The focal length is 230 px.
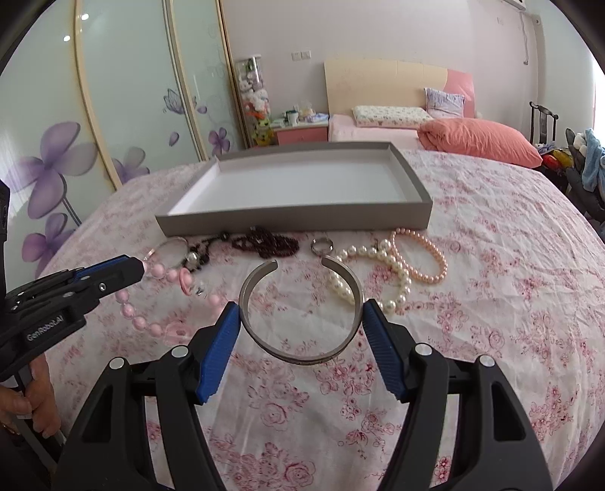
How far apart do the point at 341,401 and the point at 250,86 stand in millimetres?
2245

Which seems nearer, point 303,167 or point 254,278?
point 254,278

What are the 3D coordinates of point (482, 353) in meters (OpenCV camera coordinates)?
(0.132, 0.079, 0.118)

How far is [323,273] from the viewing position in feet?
0.663

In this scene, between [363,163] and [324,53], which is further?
[324,53]

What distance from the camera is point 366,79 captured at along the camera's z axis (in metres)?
1.653

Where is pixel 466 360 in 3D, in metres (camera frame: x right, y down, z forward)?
(0.116, 0.081, 0.120)

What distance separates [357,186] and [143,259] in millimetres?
301

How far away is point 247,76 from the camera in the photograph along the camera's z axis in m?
1.643

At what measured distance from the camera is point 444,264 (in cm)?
18.5

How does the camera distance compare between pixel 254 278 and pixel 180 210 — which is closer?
pixel 254 278

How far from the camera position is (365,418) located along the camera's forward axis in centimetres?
10.8

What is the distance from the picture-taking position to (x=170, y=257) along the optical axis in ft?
0.804

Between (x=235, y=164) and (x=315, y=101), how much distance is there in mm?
1963

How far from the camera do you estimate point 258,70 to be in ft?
5.436

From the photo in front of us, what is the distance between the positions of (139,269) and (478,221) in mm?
347

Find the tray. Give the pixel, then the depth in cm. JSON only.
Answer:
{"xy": [295, 219], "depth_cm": 23.6}

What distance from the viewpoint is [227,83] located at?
1721mm
